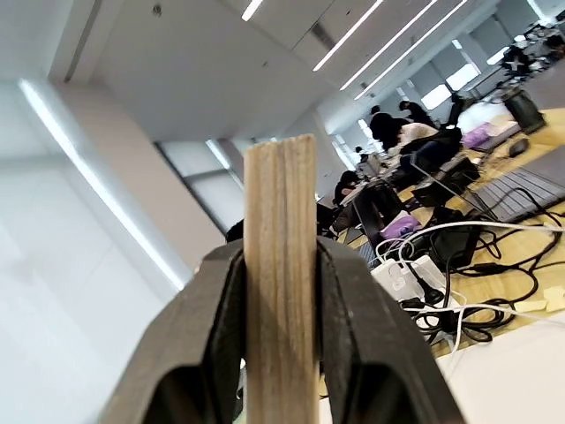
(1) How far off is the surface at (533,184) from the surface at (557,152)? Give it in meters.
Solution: That's roughly 0.163 meters.
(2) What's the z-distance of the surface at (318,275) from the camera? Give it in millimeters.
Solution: The depth is 85 millimeters.
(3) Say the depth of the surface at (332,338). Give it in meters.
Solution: About 0.071 meters from the camera.
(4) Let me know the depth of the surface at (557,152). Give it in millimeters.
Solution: Close to 708 millimeters.
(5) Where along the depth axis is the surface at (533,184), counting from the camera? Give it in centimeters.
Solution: The camera is 65.5 centimeters from the surface at (533,184).
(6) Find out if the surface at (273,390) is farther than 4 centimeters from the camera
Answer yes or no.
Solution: yes
